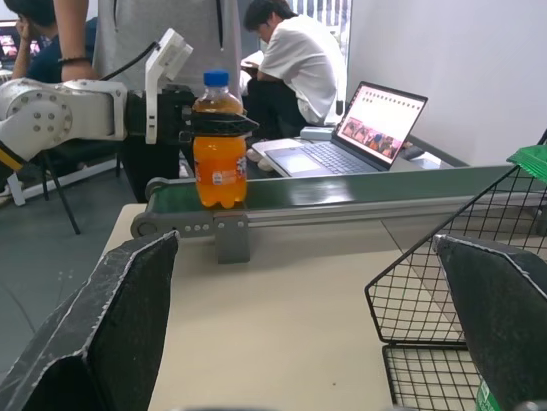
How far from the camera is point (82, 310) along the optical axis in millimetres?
64

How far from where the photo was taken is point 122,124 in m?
0.429

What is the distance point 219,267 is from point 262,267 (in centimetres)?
5.4

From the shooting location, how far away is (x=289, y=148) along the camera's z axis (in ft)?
4.021

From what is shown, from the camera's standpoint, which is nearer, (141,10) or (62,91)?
(62,91)

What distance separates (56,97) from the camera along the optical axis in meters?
0.381

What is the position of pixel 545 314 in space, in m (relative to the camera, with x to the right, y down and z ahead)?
(0.046, 0.018, 0.065)

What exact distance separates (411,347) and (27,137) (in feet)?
1.380

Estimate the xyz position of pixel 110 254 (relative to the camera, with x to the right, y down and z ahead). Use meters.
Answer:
(-0.032, 0.010, 0.078)

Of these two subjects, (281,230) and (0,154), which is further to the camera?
(281,230)

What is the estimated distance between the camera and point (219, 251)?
489mm

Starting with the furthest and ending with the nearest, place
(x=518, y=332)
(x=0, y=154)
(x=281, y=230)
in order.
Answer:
(x=281, y=230), (x=0, y=154), (x=518, y=332)

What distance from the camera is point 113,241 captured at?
0.553m

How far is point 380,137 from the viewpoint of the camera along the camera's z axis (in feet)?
3.679

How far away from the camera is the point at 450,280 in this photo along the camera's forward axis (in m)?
0.096

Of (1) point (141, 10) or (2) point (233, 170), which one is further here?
(1) point (141, 10)

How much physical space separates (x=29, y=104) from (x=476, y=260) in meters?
0.409

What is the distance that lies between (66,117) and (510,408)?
1.395ft

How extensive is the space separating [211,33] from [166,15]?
11.1 centimetres

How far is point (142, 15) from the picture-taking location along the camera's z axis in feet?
2.986

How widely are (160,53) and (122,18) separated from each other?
61.2 cm

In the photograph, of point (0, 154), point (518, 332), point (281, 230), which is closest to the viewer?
point (518, 332)

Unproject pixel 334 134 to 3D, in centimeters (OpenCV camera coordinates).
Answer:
(20.6, -23.8, 131.7)
